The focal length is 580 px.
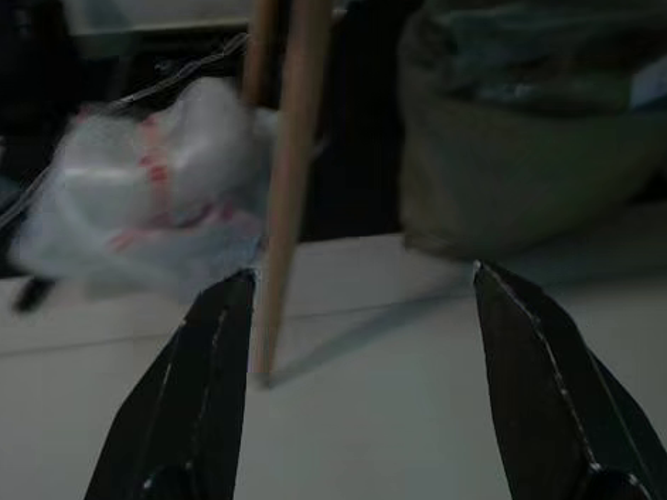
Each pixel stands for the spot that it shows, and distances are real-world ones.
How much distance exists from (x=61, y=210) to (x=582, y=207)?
2.983 feet

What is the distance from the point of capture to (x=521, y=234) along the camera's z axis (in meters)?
1.056

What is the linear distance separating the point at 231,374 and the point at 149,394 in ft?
0.048

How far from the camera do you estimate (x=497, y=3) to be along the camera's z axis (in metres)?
0.957

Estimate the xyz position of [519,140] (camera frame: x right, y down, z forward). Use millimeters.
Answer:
(290, -171, 902)

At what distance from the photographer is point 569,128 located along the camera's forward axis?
2.863 ft

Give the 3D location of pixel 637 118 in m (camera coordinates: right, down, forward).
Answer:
(0.457, -0.198, 0.867)

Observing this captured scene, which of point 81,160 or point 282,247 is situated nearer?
point 282,247

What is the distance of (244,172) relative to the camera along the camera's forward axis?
3.633ft

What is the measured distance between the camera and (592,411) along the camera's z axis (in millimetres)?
76

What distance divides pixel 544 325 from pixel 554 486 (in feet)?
0.073

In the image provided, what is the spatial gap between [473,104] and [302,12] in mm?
399

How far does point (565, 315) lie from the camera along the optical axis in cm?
9.2

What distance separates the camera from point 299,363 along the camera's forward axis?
987 mm

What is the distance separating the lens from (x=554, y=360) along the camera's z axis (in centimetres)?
8.2

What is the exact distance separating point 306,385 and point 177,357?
2.940ft

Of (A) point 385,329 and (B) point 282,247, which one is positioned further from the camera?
(A) point 385,329

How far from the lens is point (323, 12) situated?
0.577m

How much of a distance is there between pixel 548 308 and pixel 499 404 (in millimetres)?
21

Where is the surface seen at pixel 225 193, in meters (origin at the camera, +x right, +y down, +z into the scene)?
(-0.206, -0.109, 1.100)
